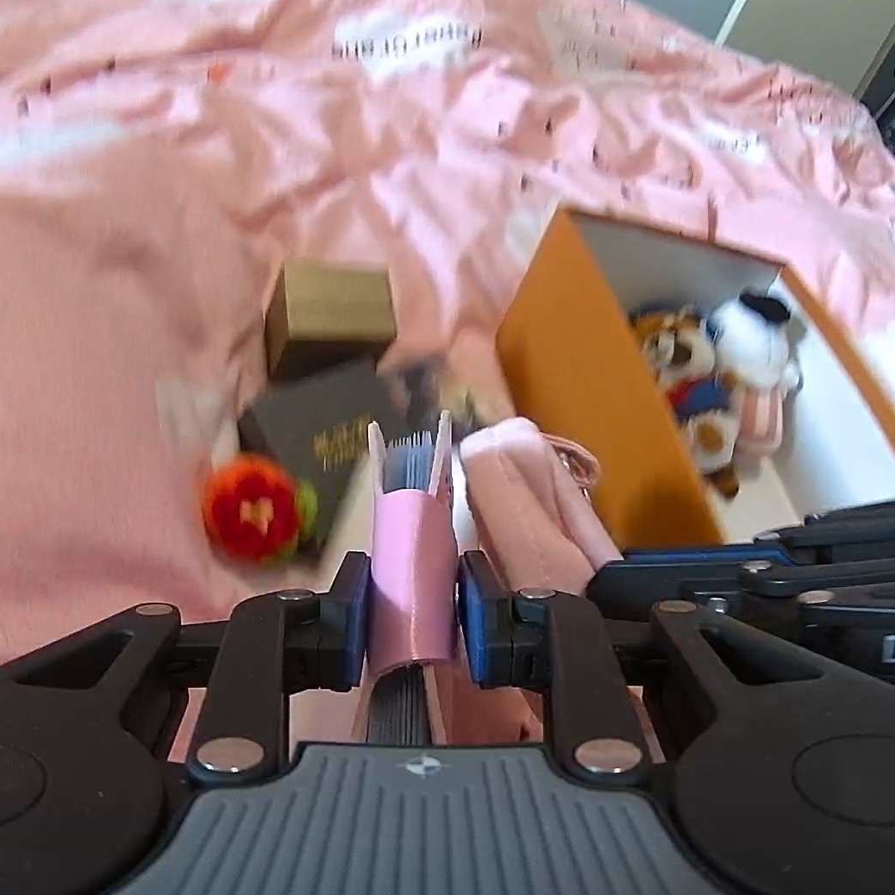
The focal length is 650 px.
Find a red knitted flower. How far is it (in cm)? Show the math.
Position in the image: (253, 511)
Edges: (208, 473), (298, 548)
Apparent size = sqrt((298 - 208)**2 + (548 - 473)**2) = 117 px
True size ~ 4.8 cm
Distance from the camera = focal length * true size / apparent size = 650 * 4.8 / 117 = 26.7 cm
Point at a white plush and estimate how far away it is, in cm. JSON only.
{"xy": [754, 338], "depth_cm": 40.5}
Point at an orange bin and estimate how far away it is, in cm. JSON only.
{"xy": [582, 373], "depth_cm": 33.2}
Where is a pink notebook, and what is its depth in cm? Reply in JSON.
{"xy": [409, 528], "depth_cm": 13.7}
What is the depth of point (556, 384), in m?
0.359
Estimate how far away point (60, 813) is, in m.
0.045
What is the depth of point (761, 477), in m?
0.432
